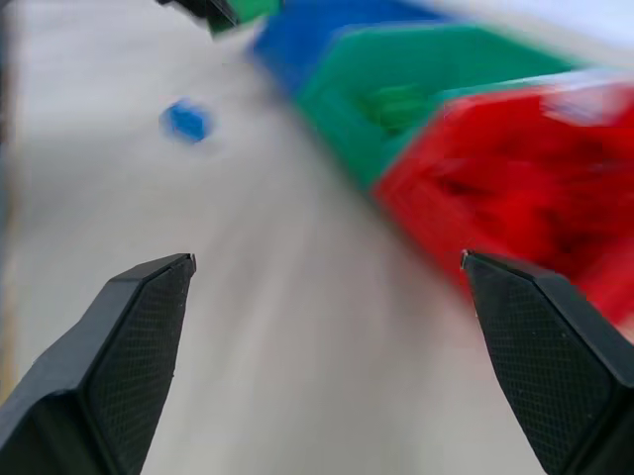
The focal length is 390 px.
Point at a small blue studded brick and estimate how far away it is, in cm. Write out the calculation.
Location: (185, 119)
Edges: (167, 110), (208, 132)
Size in the image = √((208 − 167)² + (132 − 110)²) = 47 px
Physical size ≈ 3.4 cm
Distance = focal length × physical size ÷ size in the image = 390 × 3.4 ÷ 47 = 28.2 cm
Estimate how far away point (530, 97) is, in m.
0.217
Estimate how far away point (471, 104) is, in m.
0.201
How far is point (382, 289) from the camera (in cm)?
20.4
